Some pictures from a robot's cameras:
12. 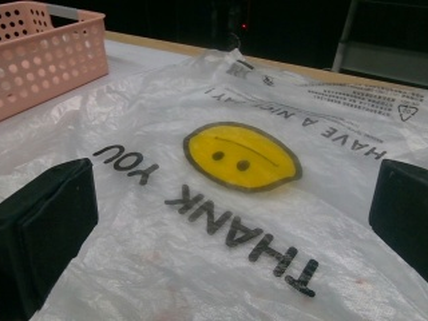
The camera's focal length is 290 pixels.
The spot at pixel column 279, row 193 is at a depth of 0.24m.
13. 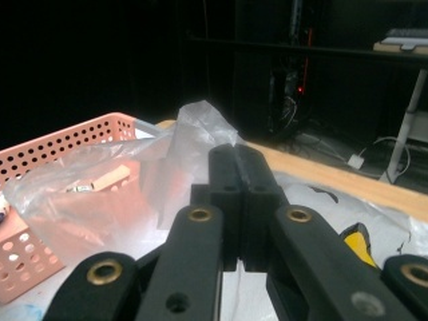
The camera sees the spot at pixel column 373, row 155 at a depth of 1.71m.
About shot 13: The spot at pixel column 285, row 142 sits 2.00m from the camera.
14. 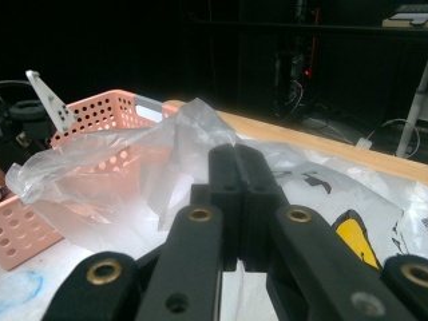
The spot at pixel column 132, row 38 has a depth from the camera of 1.33m.
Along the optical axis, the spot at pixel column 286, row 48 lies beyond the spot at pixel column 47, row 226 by 1.60m.
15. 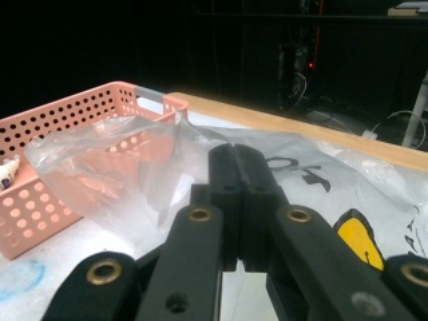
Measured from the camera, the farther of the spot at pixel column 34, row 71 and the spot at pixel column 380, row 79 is the spot at pixel column 380, row 79.
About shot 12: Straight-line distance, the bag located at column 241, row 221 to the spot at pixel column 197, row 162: 0.08m.
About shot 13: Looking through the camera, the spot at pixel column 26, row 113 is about 1.00m away.
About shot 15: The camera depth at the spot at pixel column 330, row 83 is 1.98m.
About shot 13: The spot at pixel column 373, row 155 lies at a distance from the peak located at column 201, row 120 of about 1.82m.
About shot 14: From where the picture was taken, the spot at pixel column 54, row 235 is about 0.33m away.
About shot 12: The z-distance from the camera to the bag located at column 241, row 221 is 0.22m.
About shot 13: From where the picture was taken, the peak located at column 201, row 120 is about 0.15m away.
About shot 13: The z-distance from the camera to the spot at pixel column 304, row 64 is 2.02m.
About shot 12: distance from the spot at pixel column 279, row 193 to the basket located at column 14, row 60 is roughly 0.33m
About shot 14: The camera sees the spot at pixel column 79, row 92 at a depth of 1.17m.
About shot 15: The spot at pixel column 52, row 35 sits 1.02m from the camera.
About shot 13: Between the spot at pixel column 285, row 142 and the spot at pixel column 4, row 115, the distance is 1.59m.
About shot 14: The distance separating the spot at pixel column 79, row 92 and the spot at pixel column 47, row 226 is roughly 0.99m.
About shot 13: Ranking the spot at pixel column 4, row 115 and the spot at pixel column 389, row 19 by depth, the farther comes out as the spot at pixel column 389, row 19.
